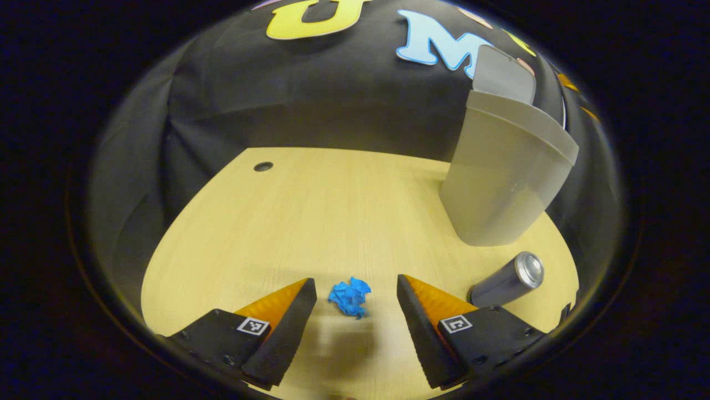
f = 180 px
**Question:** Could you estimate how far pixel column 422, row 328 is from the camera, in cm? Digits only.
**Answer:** 6.9

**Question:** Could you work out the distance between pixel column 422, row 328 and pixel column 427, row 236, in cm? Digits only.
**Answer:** 25.5

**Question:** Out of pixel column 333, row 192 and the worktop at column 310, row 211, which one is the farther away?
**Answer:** pixel column 333, row 192

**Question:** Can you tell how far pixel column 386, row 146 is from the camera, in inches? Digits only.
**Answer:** 21.8

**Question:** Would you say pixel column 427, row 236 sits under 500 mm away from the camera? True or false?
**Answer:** true

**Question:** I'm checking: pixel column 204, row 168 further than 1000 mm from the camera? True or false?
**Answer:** false

